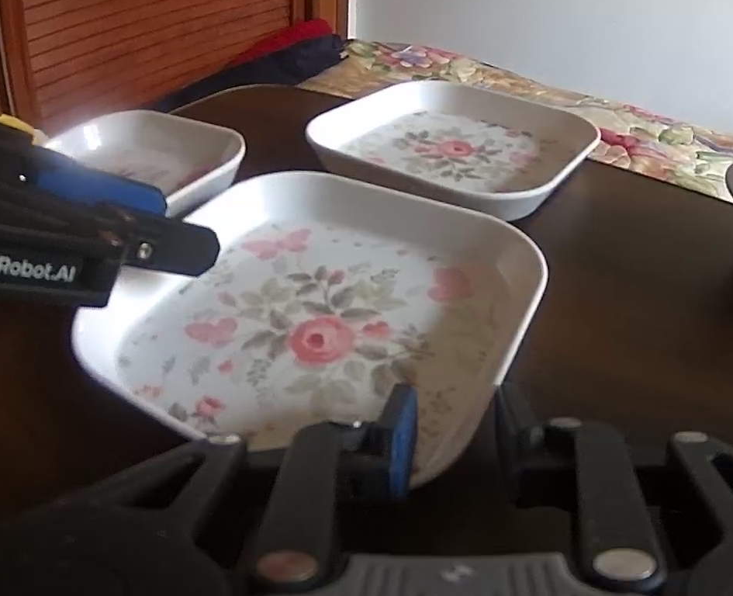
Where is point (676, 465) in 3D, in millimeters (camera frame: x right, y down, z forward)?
(46, 27, 76)

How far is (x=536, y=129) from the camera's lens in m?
0.354

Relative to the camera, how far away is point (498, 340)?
0.175 meters

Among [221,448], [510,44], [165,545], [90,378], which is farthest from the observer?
[510,44]

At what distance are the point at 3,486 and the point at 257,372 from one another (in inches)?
3.92

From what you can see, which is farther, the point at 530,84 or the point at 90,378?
the point at 530,84

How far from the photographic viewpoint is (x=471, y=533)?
0.146 m

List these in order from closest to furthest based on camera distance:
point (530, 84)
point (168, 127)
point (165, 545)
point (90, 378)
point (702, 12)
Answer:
1. point (165, 545)
2. point (90, 378)
3. point (168, 127)
4. point (530, 84)
5. point (702, 12)

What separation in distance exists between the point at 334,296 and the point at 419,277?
0.100 ft

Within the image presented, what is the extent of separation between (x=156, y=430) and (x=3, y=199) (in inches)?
3.36

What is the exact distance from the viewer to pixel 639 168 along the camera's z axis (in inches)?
36.56

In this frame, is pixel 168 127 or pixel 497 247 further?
pixel 168 127

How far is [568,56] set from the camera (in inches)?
72.00

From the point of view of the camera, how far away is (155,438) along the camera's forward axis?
0.171m

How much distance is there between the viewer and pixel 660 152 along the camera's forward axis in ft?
3.250

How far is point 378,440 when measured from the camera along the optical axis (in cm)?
10.1

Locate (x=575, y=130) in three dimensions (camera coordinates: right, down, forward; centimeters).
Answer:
(13.2, -10.8, 34.0)

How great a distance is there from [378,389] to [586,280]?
12.0 cm

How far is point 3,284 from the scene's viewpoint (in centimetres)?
11.8

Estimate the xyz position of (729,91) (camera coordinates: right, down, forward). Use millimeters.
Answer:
(1212, -702, 1569)

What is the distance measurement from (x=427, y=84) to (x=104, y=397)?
300mm

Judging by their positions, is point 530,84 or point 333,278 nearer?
point 333,278

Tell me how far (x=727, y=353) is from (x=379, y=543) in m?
0.155
